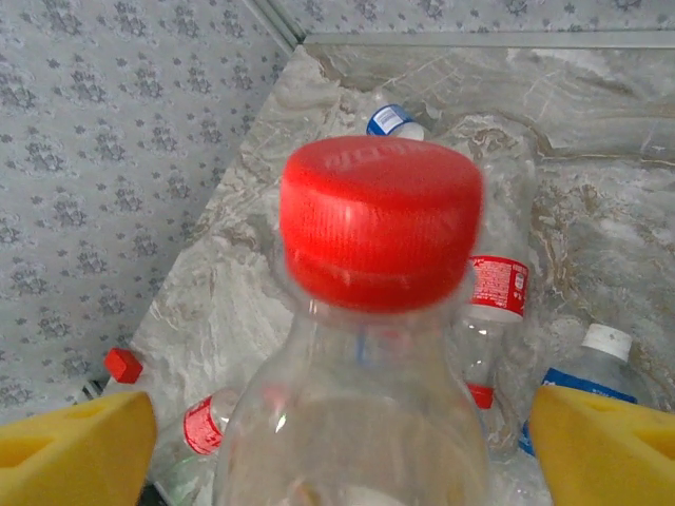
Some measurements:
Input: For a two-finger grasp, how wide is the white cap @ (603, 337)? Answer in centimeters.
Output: Around 2.0 centimeters across.
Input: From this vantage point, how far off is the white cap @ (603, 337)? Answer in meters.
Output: Roughly 0.312 meters from the viewpoint.
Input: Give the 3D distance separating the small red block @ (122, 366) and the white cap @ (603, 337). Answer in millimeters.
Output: About 633 millimeters apart.
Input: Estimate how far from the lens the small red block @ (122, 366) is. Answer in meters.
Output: Close to 0.630 meters.
